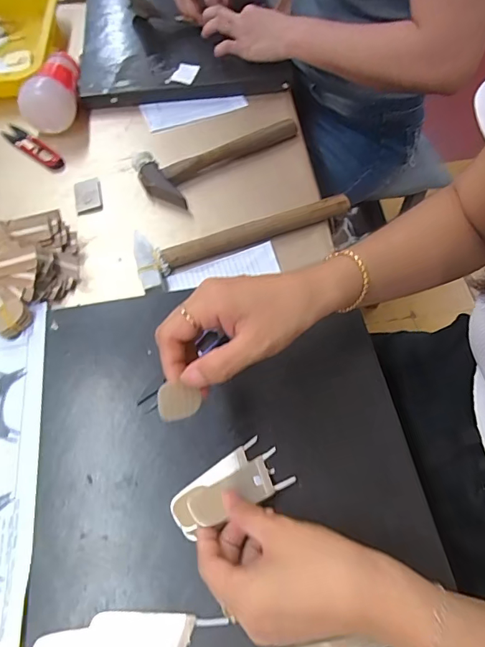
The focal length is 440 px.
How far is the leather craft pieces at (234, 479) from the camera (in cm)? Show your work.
Edges: (173, 520), (276, 450)
Actual size across the line of sight ≈ 9.8 cm
Apparent size = √((276 − 173)² + (520 − 450)²) = 125 px
Distance = focal length × actual size ÷ apparent size = 440 × 9.8 ÷ 125 = 34.5 cm
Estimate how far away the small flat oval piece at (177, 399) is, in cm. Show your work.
Edges: (157, 401), (202, 401)
Actual size across the line of sight ≈ 3.0 cm
Apparent size = 202 − 157 = 45 px
Distance = focal length × actual size ÷ apparent size = 440 × 3.0 ÷ 45 = 29.3 cm
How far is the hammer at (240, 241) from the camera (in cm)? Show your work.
Edges: (134, 255), (348, 211)
Actual size across the line of sight ≈ 24.9 cm
Apparent size = √((348 − 134)² + (255 − 211)²) = 218 px
Distance = focal length × actual size ÷ apparent size = 440 × 24.9 ÷ 218 = 50.3 cm
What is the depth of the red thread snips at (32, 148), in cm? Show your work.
Edges: (4, 130), (63, 169)
Actual size across the line of sight ≈ 9.3 cm
Apparent size = √((63 − 4)² + (169 − 130)²) = 71 px
Distance = focal length × actual size ÷ apparent size = 440 × 9.3 ÷ 71 = 57.6 cm
